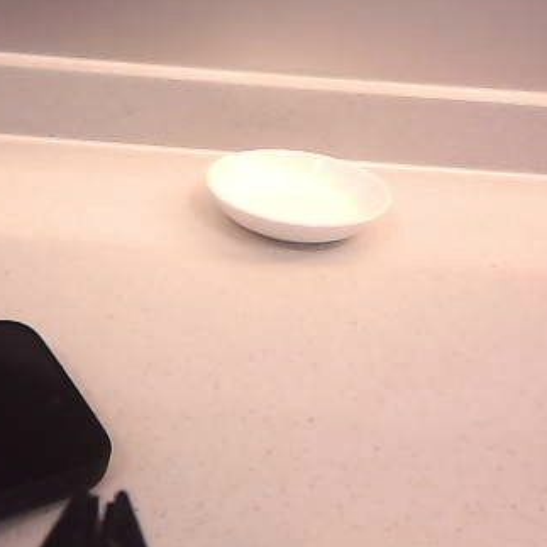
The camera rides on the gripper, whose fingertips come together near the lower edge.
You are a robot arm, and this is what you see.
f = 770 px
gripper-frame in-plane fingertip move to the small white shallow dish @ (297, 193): 72 mm to the right, then 138 mm down
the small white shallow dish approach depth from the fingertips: 332 mm
